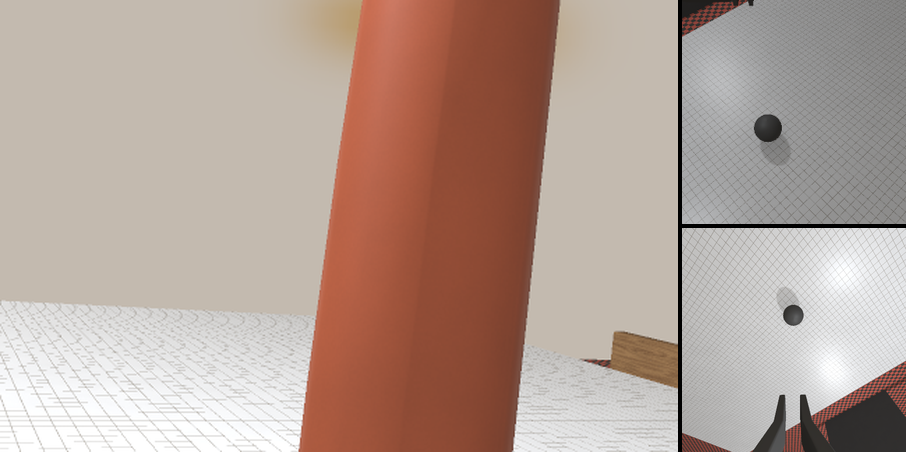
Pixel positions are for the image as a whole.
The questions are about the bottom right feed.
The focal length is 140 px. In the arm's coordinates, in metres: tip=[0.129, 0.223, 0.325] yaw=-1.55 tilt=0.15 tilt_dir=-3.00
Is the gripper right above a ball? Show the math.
Ball: at (793, 315)
Going straight down, the gripper lands at: (789, 302)
Gap right in the image ~ 0.010 m
Gap up in the image ~ -0.018 m
Image right, in the arm's axes = (cos(yaw), sin(yaw)) = (cos(-1.55), sin(-1.55)) = (0.021, -1.000)
Image up, in the arm's axes = (-sin(yaw), cos(yaw)) = (1.000, 0.021)
Move = gap right * image right + gap up * image up = 0.010 * (0.021, -1.000) + (-0.018) * (1.000, 0.021) = (-0.018, -0.010) m
Goal = tip + move = (0.129, 0.223) + (-0.018, -0.010) = (0.111, 0.213) m
Length of the move = sqrt((-0.018)**2 + (-0.010)**2) = 0.021 m
Lined up (within 0.02 m)? 0.021 >= 0.02, so no
